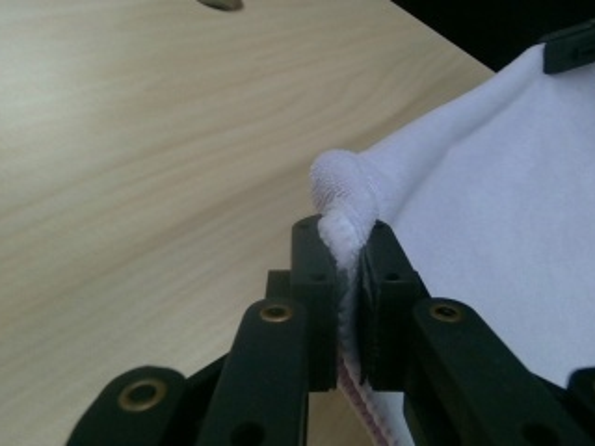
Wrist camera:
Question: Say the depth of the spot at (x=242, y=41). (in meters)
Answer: 0.329 meters

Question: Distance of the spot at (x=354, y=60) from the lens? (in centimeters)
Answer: 36.9 centimeters

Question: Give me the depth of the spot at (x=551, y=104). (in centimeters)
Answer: 29.4 centimeters

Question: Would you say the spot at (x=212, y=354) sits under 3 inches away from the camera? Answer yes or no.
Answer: no

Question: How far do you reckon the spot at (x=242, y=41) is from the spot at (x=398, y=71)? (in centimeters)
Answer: 15.2 centimeters

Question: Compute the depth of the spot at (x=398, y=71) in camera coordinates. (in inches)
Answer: 15.1 inches

